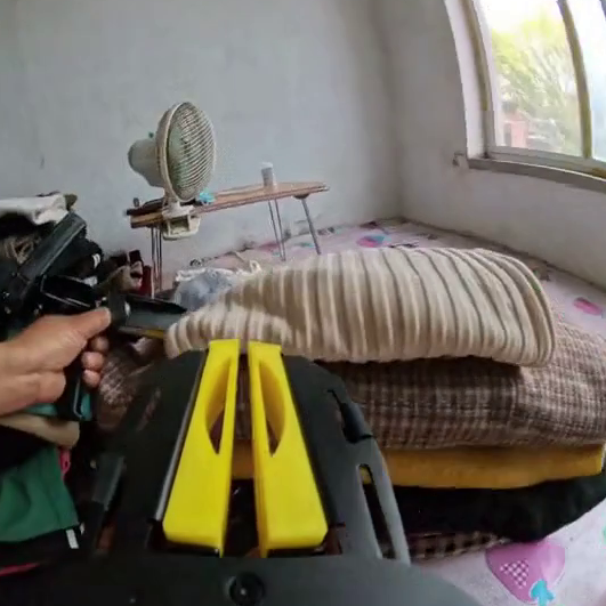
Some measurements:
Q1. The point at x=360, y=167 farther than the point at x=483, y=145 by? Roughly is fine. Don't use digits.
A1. Forty centimetres.

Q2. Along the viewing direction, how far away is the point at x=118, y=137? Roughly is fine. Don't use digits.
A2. One hundred forty-one centimetres.

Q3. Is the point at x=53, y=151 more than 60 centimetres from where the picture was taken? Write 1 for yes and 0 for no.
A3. 1

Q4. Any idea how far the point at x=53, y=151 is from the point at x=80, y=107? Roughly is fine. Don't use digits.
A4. Twenty-seven centimetres.

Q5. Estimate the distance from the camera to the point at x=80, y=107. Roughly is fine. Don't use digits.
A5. One hundred twenty-three centimetres.

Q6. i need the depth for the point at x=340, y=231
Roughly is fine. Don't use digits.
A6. Two hundred twenty-seven centimetres.

